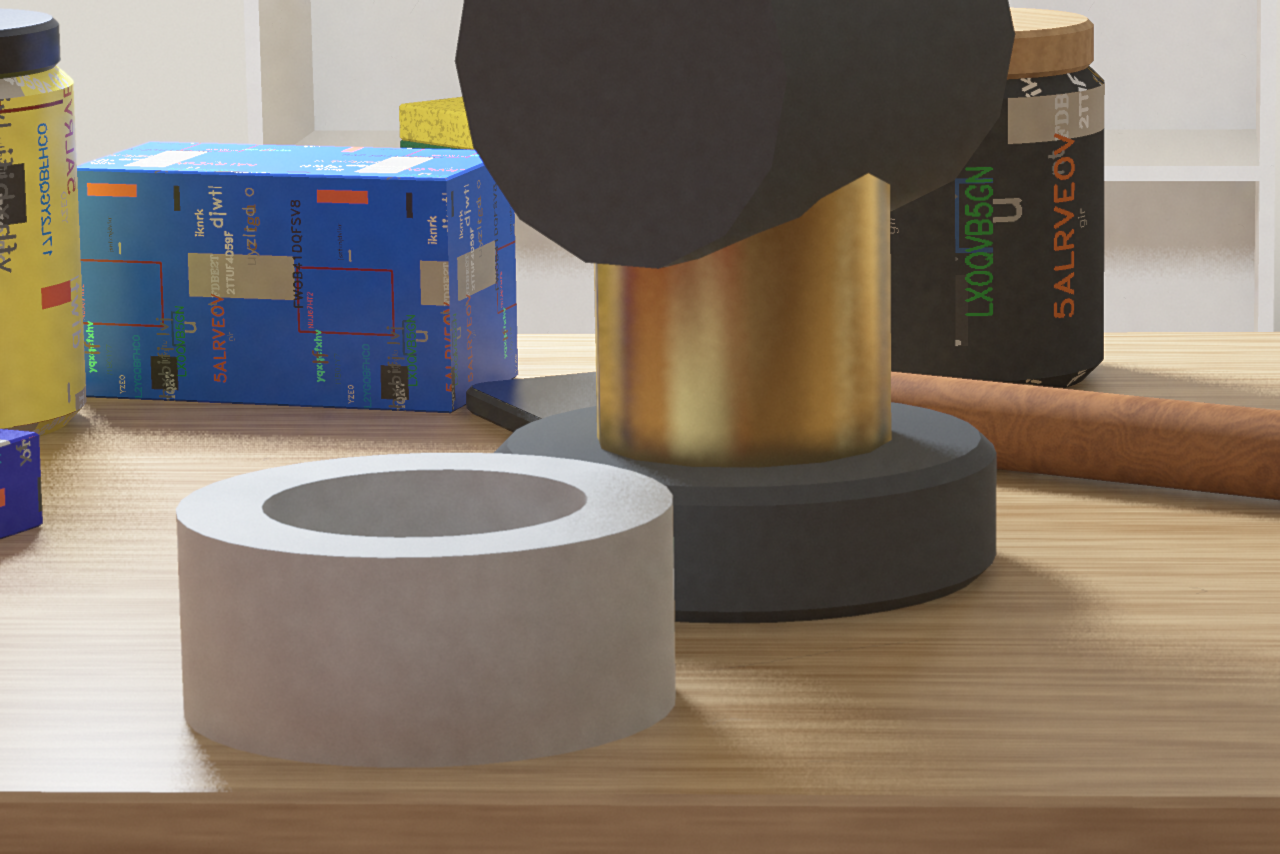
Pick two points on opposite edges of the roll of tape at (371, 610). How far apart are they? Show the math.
Physical size ≈ 11.3 cm
Edges: (180, 614), (673, 606)
Apparent size = √((673 − 180)² + (614 − 606)²) = 493 px
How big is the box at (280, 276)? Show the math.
Physical size ≈ 13.8 cm
Edges: (81, 271), (515, 283)
Apparent size = √((515 − 81)² + (283 − 271)²) = 434 px
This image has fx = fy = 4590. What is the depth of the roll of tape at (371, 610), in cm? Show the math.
Depth = focal length × physical size / apparent size = 4590 × 11.3 / 493 = 105.2 cm
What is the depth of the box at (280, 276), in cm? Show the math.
Depth = focal length × physical size / apparent size = 4590 × 13.8 / 434 = 145.9 cm
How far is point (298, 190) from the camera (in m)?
1.427
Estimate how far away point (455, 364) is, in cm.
142.7
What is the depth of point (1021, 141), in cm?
141.9
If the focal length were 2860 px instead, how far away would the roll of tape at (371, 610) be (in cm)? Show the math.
Depth = focal length × physical size / apparent size = 2860 × 11.3 / 493 = 65.6 cm
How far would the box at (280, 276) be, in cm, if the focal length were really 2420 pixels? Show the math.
Depth = focal length × physical size / apparent size = 2420 × 13.8 / 434 = 76.9 cm
